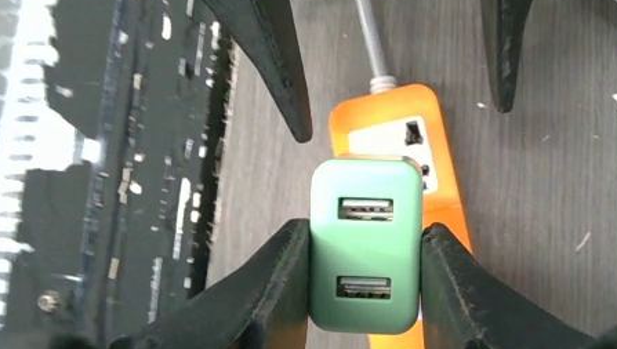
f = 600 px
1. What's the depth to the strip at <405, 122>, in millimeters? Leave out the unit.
250
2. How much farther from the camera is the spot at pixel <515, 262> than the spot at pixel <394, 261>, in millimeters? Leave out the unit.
124
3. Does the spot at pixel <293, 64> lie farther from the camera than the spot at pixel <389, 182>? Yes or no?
yes
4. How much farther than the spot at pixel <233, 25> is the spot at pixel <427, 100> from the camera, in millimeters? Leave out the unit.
59
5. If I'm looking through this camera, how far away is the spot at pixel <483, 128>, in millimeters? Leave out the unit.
270
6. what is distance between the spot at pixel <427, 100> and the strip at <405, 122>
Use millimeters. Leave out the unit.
13
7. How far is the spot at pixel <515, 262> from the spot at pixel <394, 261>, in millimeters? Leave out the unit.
145
